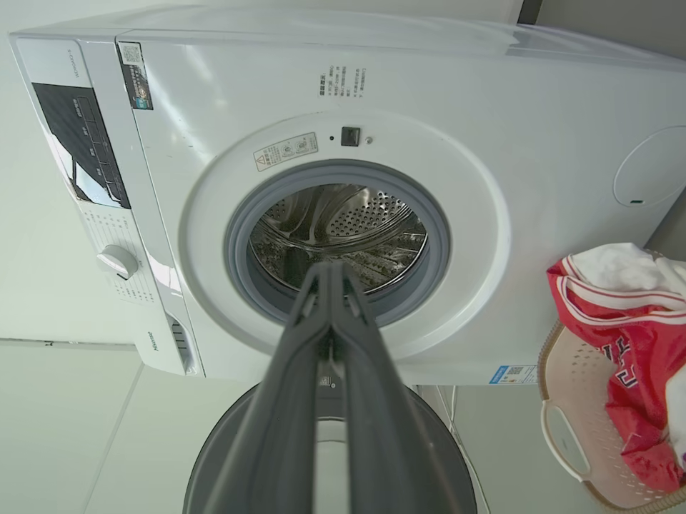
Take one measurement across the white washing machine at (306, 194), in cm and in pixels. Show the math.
True span ≈ 81.1 cm
Edge pixels: (69, 189), (671, 204)
Span in the image = √((671 − 69)² + (204 − 189)²) = 602 px
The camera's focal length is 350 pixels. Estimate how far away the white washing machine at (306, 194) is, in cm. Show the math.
Depth = focal length × true span ÷ span in the image = 350 × 81.1 ÷ 602 = 47.2 cm
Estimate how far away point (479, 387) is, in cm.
109.3
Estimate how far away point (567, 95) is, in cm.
37.4
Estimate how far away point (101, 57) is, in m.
0.348
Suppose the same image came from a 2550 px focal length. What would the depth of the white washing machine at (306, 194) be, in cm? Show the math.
Depth = focal length × true span ÷ span in the image = 2550 × 81.1 ÷ 602 = 343.5 cm
